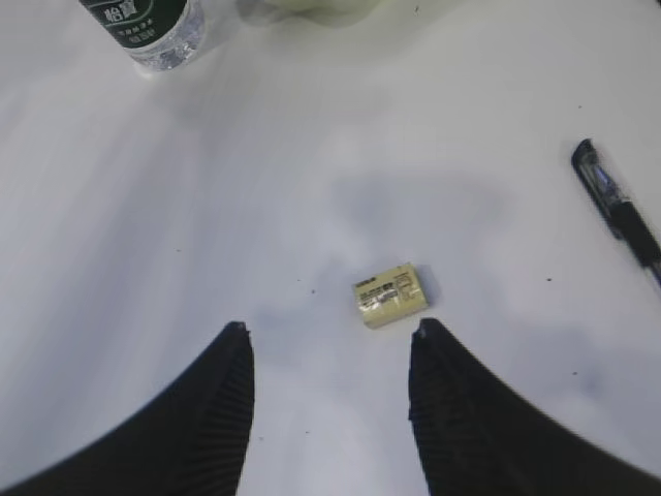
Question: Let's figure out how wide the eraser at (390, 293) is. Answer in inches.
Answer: 1.3 inches.

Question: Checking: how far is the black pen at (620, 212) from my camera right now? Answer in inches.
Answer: 9.1 inches.

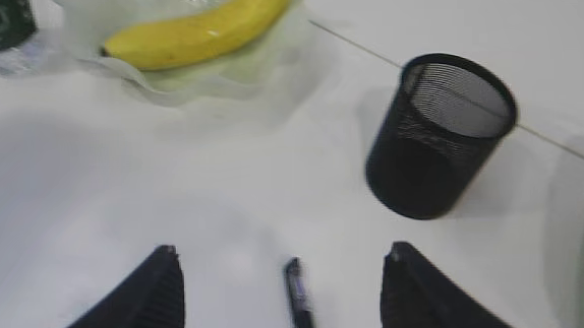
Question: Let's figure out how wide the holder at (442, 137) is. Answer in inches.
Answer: 3.1 inches.

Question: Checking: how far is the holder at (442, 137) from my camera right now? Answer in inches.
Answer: 12.9 inches.

